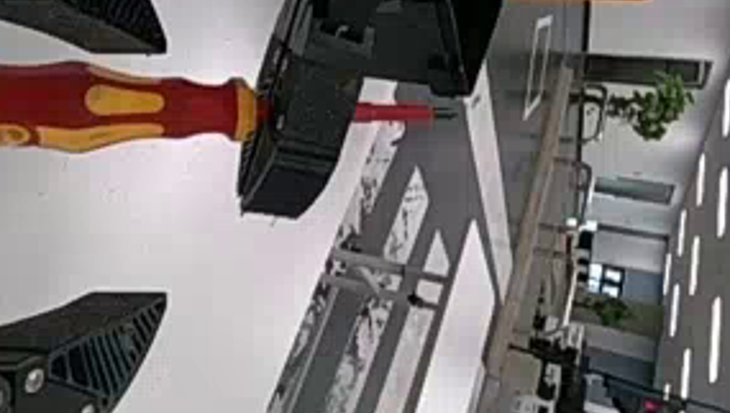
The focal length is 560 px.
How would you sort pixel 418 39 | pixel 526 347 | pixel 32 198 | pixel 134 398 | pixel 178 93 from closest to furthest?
pixel 178 93
pixel 32 198
pixel 134 398
pixel 418 39
pixel 526 347

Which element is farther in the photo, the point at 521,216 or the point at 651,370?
the point at 651,370

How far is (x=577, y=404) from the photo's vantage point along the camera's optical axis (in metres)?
9.456

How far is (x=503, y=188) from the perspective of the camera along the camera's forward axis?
588.1cm

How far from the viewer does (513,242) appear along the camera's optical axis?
6968 mm

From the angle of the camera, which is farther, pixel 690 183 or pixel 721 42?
pixel 690 183

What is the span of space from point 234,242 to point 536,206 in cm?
706.1

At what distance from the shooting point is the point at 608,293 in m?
11.457

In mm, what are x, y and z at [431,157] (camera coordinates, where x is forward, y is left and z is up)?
(3451, -409, 306)

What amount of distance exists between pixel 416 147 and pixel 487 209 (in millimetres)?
2229

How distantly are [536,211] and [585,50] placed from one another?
4.108 metres

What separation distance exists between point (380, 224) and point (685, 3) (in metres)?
8.063

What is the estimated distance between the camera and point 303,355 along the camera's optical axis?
6.782 feet

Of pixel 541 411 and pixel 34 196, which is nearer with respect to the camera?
pixel 34 196

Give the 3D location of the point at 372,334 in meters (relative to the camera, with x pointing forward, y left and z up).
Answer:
(3.015, -0.038, -0.677)

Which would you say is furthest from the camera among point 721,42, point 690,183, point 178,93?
point 690,183

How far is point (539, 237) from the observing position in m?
7.449

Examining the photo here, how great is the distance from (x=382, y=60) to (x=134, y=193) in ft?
1.078

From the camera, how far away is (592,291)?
11.577m

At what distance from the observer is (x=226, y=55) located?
18.33 inches

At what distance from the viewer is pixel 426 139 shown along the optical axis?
3334 mm

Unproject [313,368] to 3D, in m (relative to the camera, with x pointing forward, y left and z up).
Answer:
(2.440, 0.223, -0.691)

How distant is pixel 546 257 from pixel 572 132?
2.703 meters
